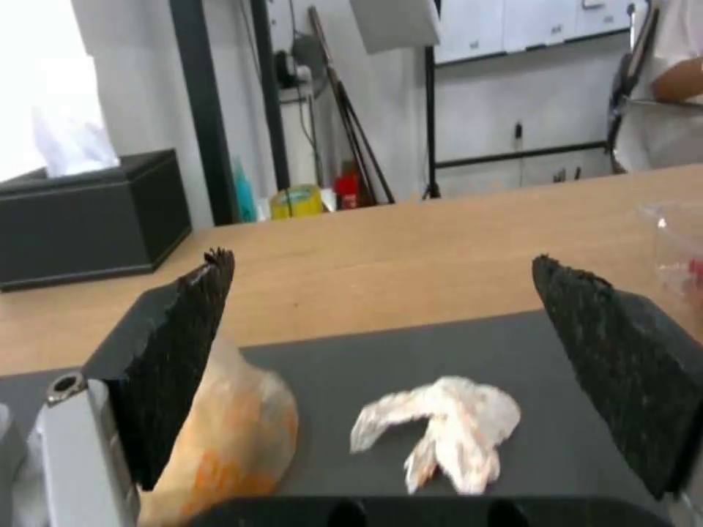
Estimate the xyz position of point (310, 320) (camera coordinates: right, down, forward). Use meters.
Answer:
(-0.038, 0.039, 0.315)

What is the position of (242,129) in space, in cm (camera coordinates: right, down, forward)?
(-32.7, -29.2, 104.5)

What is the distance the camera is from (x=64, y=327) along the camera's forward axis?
36.6 centimetres

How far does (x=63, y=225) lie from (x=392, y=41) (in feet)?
4.635

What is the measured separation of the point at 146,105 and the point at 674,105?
5.531 ft

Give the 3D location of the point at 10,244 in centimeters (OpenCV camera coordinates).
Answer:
(-42.2, -1.7, 43.5)

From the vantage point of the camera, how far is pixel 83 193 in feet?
1.400

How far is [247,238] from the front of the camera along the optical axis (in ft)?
1.505

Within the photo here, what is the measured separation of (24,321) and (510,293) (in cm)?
50.4

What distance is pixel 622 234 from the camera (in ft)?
1.302

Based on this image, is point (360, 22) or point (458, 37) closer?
point (360, 22)

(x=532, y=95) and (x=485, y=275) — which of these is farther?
(x=532, y=95)

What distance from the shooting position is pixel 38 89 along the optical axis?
0.410m

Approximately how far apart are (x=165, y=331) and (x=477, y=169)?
9.263ft

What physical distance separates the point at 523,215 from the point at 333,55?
2232mm

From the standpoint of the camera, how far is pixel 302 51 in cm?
205.5

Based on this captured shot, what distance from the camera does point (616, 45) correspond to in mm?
2423

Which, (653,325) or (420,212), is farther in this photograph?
(420,212)

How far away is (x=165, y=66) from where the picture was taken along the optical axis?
68.3 cm

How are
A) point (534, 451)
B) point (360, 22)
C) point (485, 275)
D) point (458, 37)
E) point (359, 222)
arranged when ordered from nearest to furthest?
point (534, 451)
point (485, 275)
point (359, 222)
point (360, 22)
point (458, 37)

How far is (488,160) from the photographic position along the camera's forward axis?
2629mm

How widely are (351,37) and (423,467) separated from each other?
2493 mm

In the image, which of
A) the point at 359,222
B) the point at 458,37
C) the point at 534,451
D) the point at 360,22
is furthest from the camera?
the point at 458,37
